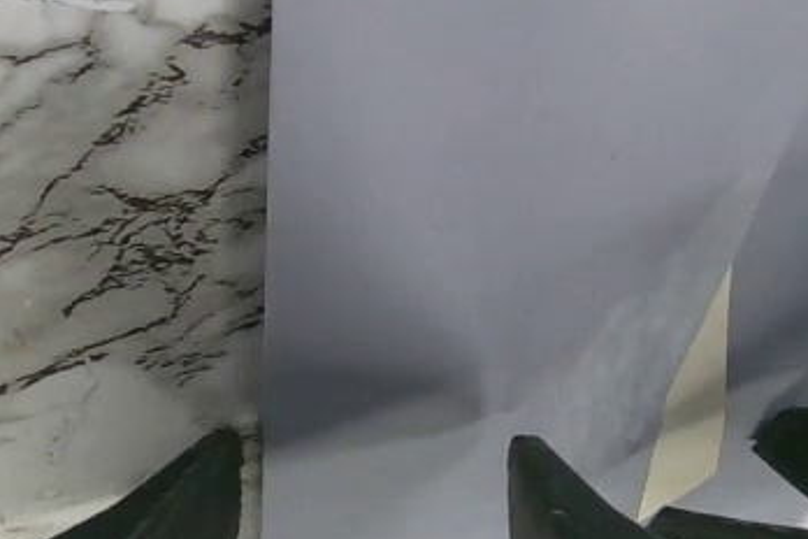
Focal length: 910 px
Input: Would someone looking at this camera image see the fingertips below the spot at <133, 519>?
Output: No.
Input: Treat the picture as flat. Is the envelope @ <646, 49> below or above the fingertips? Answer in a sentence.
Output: In the picture, the envelope @ <646, 49> is above the fingertips.
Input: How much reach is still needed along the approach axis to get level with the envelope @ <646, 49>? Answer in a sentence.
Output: The approach depth from the fingertips to the envelope @ <646, 49> is about 4.1 centimeters.
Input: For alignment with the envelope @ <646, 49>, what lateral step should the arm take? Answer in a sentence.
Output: The horizontal offset in the image from the tool tip to the envelope @ <646, 49> is 4.2 centimeters to the right.
